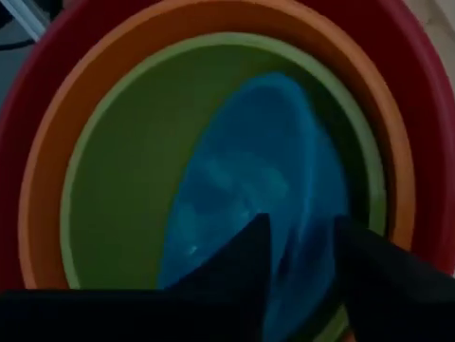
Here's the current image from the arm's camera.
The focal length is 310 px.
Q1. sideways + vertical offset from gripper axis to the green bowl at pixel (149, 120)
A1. 8.3 cm to the left, 2.1 cm up

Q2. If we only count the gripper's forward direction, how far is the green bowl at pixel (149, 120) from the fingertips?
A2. 8.2 cm

